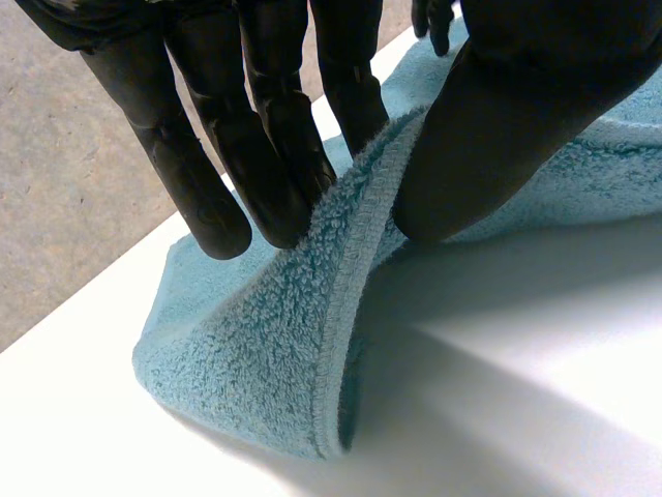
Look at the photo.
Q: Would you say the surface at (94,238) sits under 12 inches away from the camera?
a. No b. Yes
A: a.
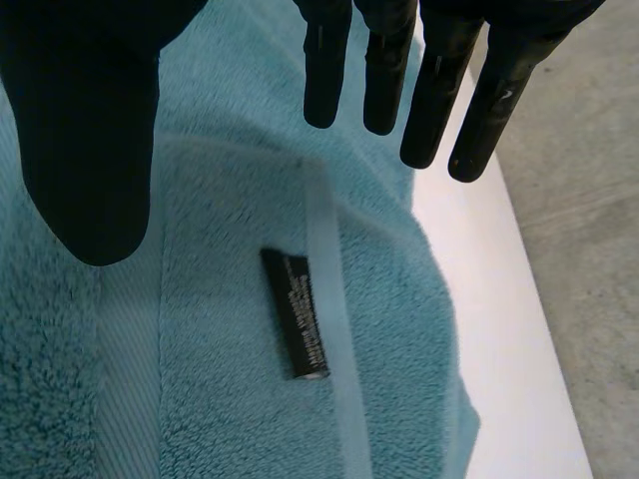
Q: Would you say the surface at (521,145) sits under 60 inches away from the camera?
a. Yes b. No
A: a.
